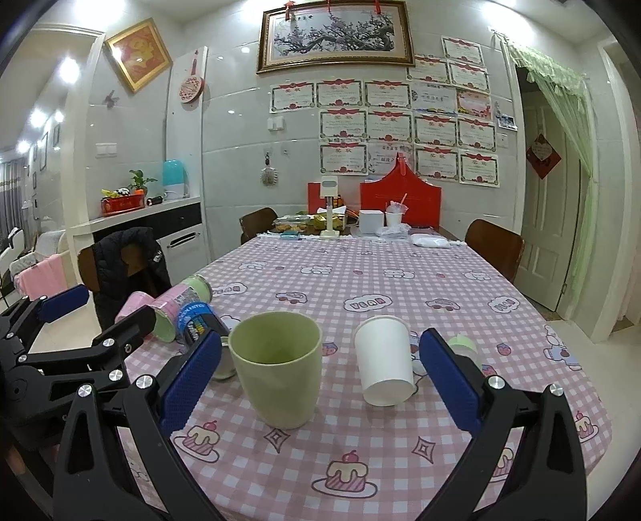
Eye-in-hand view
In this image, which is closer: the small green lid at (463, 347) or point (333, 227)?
small green lid at (463, 347)
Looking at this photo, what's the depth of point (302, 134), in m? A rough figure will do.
1.33
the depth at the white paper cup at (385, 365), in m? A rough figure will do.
0.23
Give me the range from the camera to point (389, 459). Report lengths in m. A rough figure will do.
0.17
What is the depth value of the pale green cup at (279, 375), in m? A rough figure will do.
0.17
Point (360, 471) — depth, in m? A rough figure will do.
0.16
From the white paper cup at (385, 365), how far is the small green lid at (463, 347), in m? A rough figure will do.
0.10
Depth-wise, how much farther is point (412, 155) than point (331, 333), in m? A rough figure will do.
0.87
